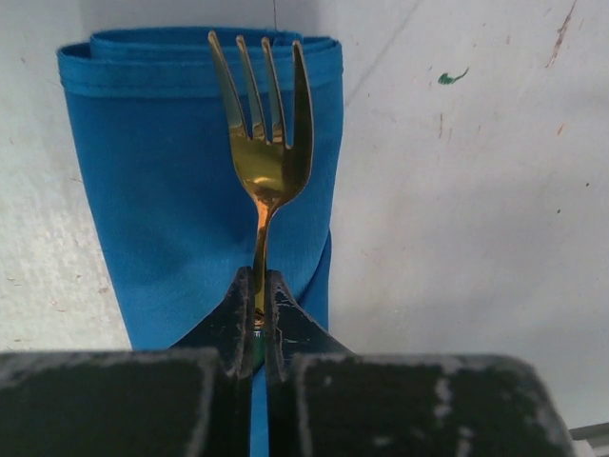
Straight-line distance, the fork seen at (266, 162) to the surface at (333, 97): 1.5 inches.
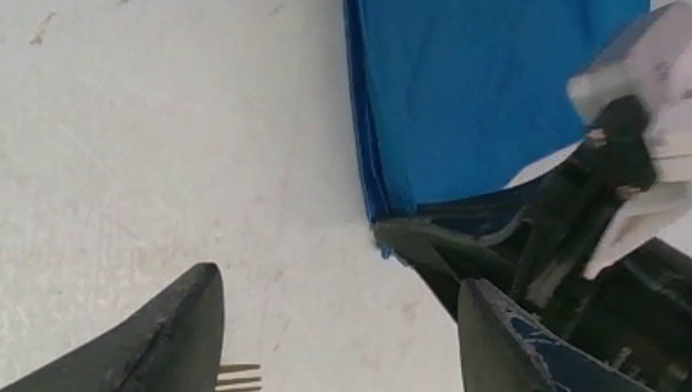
Straight-line distance, the surface at (207, 254) to the surface at (151, 320): 6.9 inches.
